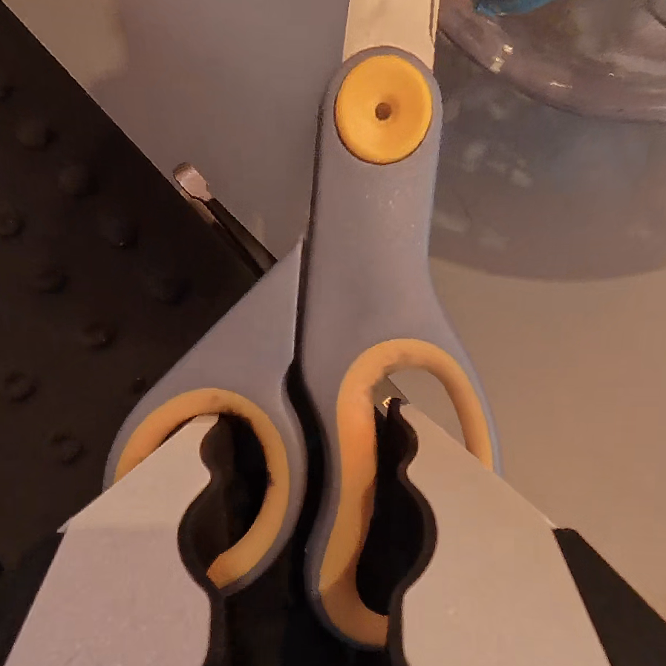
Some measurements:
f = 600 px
The depth of the spot at pixel (85, 154) is 190 mm.
The depth of the spot at pixel (543, 0) is 139 mm.
The depth of the spot at pixel (338, 534) is 114 mm.
The depth of the spot at pixel (171, 384) is 117 mm.
The depth of the spot at pixel (286, 248) is 201 mm.
The depth of the spot at pixel (489, 312) is 195 mm.
Along the camera's viewing axis, the spot at pixel (623, 647) is 69 mm out.
